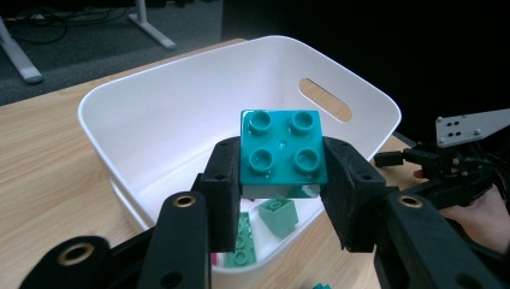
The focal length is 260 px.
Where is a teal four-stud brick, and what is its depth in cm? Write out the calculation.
Pixel: (283, 154)
Edges: (283, 110), (283, 198)
Size in pixels = 198 - 110 = 88 px
Physical size ~ 3.6 cm
Distance from the camera = focal length * physical size / size in pixels = 260 * 3.6 / 88 = 10.6 cm
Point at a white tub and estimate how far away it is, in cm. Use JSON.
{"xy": [149, 113], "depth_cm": 25.4}
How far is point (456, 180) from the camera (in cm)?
31.1
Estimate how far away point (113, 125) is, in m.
0.227
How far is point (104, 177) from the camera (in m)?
0.311
